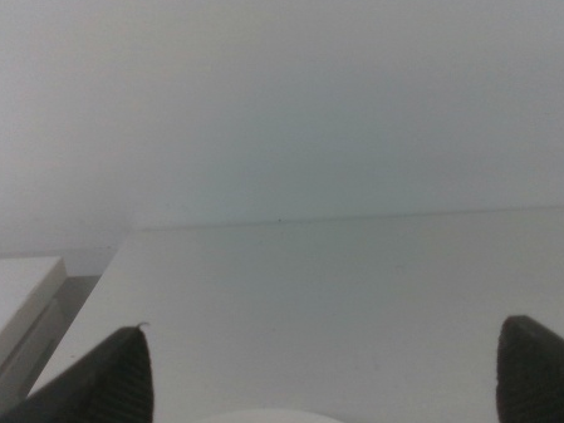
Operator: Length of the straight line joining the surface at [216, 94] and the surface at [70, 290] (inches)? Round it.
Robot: ~10 inches
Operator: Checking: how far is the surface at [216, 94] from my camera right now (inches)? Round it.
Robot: ~24 inches
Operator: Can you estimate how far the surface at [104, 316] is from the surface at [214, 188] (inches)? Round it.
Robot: ~8 inches
